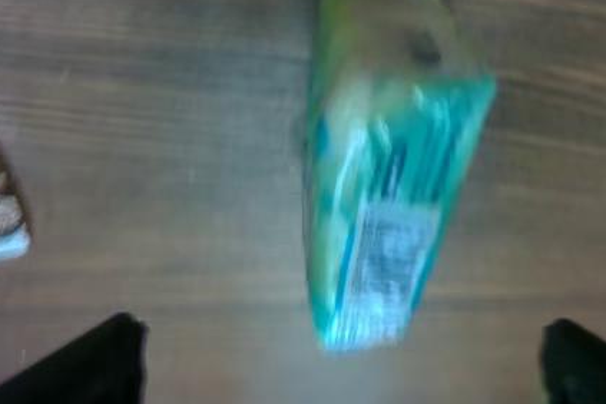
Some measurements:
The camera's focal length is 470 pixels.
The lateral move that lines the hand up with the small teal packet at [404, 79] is 8 millimetres right.
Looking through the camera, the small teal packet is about 73 millimetres away.
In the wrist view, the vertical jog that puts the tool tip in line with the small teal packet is 54 millimetres up.
